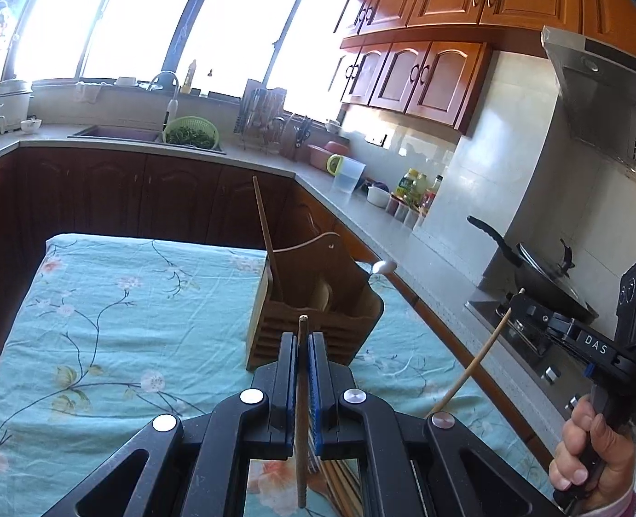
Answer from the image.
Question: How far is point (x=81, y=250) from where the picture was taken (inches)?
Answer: 15 in

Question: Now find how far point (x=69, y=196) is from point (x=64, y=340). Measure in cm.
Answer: 109 cm

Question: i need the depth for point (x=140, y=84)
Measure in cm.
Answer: 121 cm

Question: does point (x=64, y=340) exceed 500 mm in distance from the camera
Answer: no

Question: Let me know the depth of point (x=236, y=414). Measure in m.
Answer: 0.06 m

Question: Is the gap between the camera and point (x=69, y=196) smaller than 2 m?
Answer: yes

